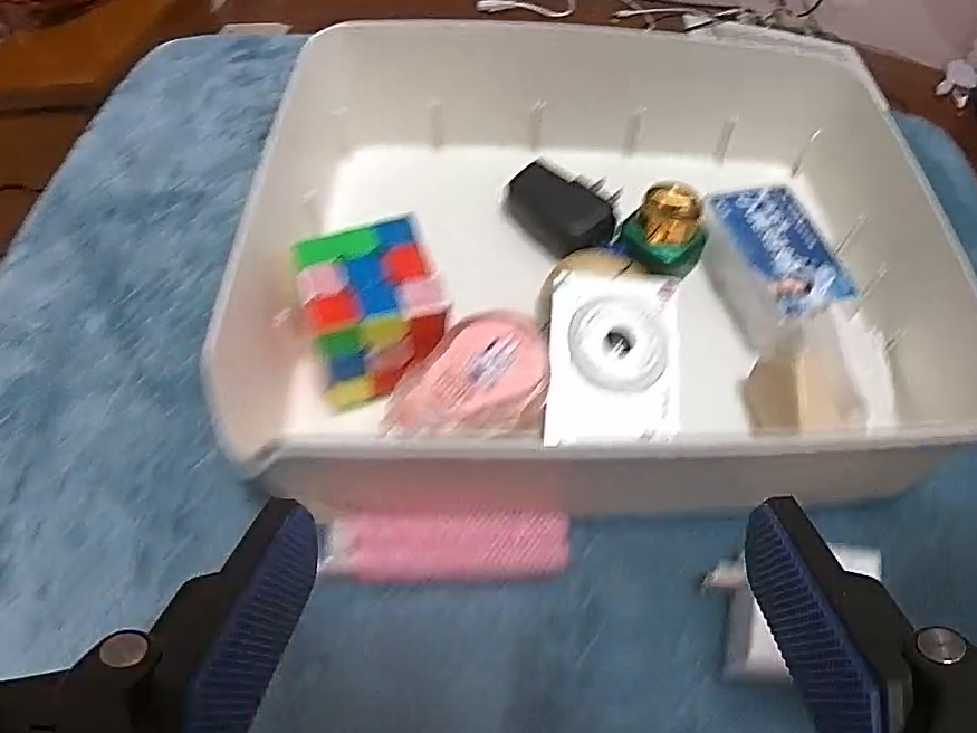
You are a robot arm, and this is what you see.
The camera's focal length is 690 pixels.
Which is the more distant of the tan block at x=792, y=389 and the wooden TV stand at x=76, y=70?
The wooden TV stand is the more distant one.
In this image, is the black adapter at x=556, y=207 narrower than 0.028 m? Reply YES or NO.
NO
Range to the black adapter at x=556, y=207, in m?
Maybe 0.348 m.
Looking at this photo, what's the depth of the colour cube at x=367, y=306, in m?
0.263 m.
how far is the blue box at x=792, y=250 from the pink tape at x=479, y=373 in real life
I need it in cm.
That's roughly 17.5 cm.
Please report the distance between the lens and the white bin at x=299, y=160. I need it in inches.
The camera is 12.2 in from the white bin at x=299, y=160.
